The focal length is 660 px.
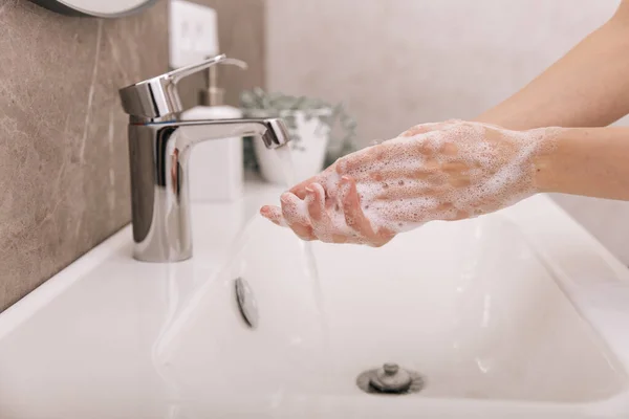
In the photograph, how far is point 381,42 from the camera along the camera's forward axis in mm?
1412

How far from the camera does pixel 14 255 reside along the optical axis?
1.69 feet

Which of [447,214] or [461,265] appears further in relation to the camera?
[461,265]

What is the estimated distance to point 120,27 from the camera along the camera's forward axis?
709mm

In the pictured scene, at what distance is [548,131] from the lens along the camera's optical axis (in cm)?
48

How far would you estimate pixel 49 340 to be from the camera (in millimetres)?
468

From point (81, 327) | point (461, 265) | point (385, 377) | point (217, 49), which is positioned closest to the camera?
point (81, 327)

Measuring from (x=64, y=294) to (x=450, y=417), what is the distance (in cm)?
34

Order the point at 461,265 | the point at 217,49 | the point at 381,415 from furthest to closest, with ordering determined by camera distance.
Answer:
the point at 217,49 → the point at 461,265 → the point at 381,415

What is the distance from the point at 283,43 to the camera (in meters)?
1.45

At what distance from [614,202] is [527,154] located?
1.02m

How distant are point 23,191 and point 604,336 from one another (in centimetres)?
45

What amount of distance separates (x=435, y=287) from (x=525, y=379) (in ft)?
0.77

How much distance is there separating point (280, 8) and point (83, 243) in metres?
0.93

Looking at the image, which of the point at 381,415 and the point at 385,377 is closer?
the point at 381,415

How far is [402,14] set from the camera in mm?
1396

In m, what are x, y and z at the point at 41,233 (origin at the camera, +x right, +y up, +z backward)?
(-0.23, -0.02, -0.56)

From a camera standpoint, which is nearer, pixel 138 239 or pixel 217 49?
pixel 138 239

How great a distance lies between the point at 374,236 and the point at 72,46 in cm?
33

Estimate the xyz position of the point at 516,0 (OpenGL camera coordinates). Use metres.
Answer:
(0.42, 0.43, -1.37)

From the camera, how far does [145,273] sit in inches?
24.0

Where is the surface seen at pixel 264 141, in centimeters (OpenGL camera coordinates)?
(-5, 6, -60)

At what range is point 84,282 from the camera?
583mm
